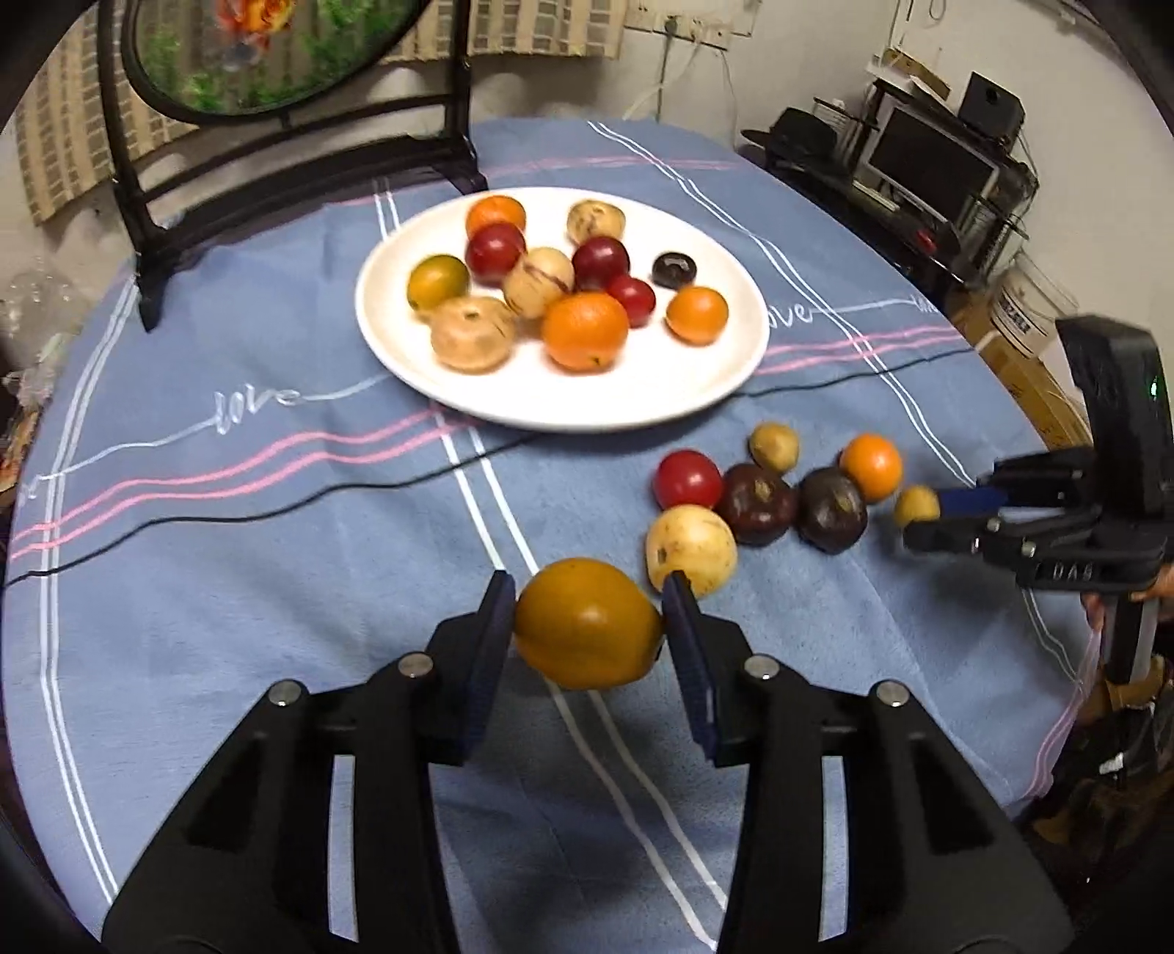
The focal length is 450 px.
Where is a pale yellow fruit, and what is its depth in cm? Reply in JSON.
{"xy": [690, 547], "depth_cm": 16.7}
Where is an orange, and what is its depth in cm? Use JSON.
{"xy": [870, 464], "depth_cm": 21.1}
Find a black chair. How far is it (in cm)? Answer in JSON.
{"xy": [294, 169], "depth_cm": 29.2}
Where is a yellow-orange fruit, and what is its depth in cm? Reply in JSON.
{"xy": [588, 624], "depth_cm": 10.7}
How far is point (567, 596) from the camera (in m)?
0.111
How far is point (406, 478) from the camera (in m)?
0.201
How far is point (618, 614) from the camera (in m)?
0.109
